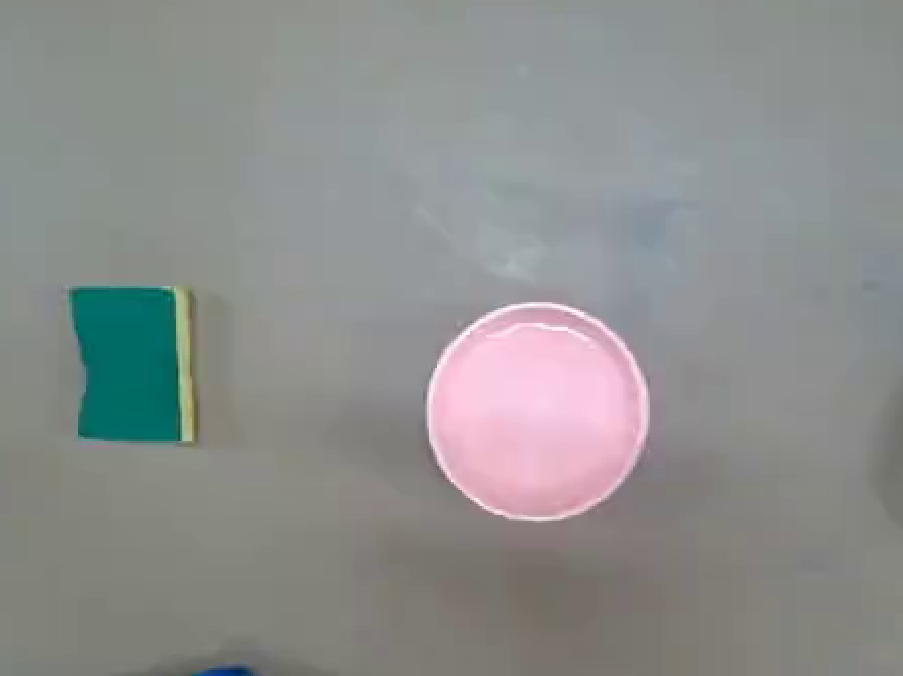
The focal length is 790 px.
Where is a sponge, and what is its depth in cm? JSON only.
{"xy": [131, 327], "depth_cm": 50.9}
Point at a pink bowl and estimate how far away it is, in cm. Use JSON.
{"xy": [536, 399], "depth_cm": 51.3}
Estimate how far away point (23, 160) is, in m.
0.509
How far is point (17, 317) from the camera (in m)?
0.530
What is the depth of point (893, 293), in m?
0.514
